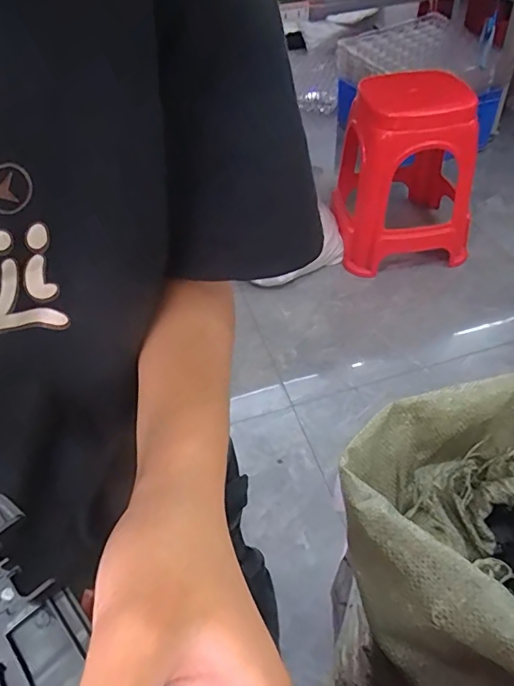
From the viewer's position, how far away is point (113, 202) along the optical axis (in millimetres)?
257

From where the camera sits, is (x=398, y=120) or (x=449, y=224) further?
(x=449, y=224)

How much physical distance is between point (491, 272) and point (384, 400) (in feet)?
2.289

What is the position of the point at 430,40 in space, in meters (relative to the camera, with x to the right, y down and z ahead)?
(0.598, -1.041, 1.725)

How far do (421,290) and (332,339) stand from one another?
356 millimetres

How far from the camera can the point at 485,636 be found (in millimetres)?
339

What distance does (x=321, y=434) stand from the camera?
1.125 meters

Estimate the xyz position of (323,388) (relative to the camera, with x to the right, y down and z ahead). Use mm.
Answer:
(160, 110, 1212)

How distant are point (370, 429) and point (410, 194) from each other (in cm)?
137.6

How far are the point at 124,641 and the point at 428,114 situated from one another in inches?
50.89

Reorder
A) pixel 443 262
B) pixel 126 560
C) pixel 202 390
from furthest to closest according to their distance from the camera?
pixel 443 262 > pixel 202 390 > pixel 126 560

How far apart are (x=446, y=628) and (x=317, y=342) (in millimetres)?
981

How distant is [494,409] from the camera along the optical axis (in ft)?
1.706

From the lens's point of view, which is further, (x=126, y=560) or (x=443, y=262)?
(x=443, y=262)

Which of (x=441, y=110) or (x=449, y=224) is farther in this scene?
(x=449, y=224)

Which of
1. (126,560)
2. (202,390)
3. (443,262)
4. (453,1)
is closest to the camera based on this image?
(126,560)

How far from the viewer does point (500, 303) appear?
4.643 feet

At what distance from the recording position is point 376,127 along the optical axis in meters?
1.235

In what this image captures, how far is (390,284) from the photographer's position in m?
1.464

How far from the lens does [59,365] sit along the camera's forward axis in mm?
300

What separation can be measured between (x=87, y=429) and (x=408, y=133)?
3.805ft

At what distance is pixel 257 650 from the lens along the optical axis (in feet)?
0.483

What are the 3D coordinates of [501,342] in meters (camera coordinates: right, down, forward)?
(0.641, -0.001, 1.319)
